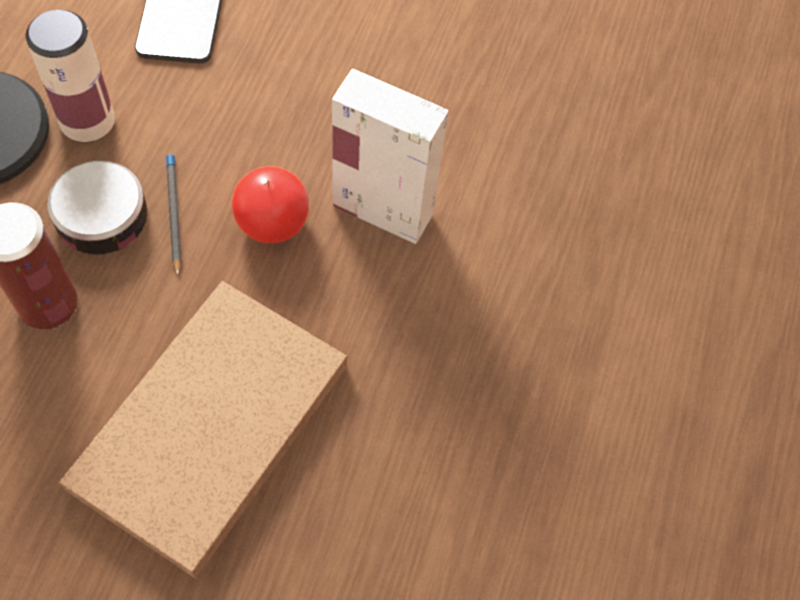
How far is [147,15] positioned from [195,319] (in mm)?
363

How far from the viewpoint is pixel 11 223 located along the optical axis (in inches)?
32.43

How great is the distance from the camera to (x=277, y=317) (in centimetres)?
92.1

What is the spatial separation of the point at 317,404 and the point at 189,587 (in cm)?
18.2

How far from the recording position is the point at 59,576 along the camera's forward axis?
2.742 ft

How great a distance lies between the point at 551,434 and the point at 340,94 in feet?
1.118

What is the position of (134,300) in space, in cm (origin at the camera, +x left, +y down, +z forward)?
(23.9, 0.0, 94.8)

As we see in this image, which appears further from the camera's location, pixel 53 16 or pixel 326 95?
pixel 326 95

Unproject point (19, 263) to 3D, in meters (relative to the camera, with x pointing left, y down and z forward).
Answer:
(0.297, -0.029, 0.821)

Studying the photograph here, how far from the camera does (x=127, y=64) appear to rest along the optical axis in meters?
1.065

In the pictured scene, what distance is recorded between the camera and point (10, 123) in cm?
100.4

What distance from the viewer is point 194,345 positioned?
2.967ft

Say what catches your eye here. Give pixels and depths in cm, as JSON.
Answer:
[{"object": "can", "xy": [71, 74], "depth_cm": 92.7}]

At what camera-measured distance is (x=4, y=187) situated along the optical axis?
993 mm

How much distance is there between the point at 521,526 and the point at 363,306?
241 mm

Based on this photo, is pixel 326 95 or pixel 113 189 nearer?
pixel 113 189

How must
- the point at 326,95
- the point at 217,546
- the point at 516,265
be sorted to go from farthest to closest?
1. the point at 326,95
2. the point at 516,265
3. the point at 217,546

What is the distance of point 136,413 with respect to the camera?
87.4 centimetres
